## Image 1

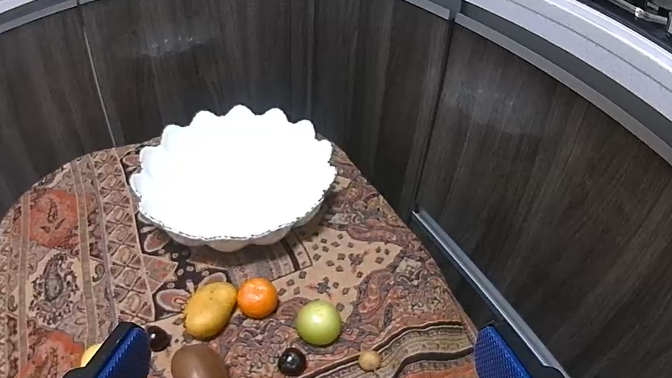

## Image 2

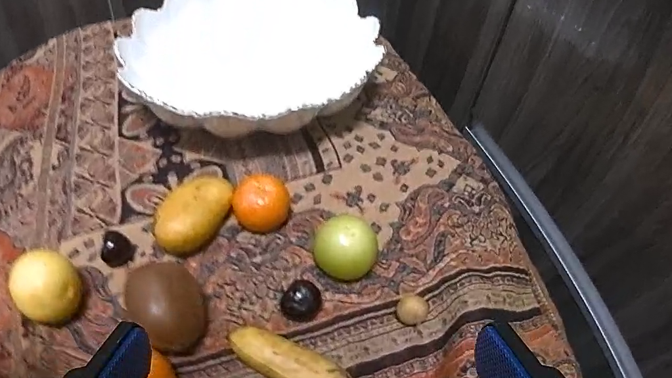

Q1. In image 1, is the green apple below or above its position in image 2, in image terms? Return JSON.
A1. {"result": "below"}

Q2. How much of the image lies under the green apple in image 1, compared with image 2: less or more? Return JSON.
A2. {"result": "less"}

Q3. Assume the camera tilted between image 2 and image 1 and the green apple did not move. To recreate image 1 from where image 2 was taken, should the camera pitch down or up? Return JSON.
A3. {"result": "up"}

